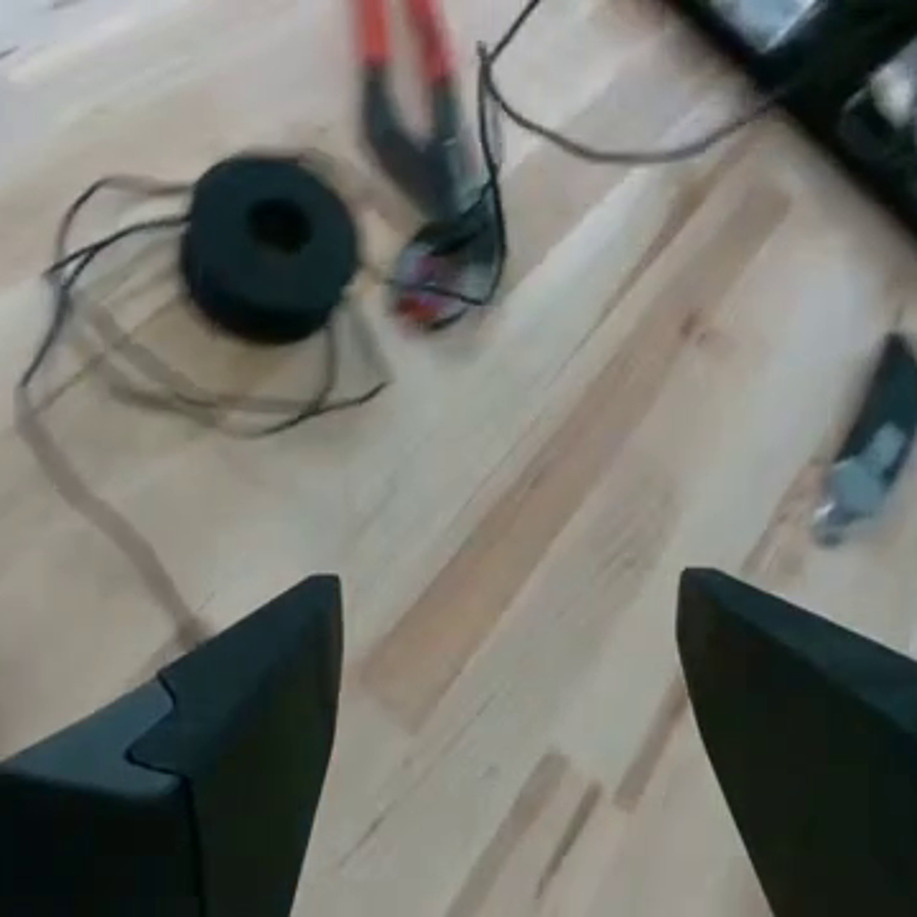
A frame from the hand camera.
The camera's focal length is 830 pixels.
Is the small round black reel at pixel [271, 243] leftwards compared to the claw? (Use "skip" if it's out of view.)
Yes.
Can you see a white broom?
No.
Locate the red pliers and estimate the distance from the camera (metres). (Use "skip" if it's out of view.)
[426, 169], 0.398 m
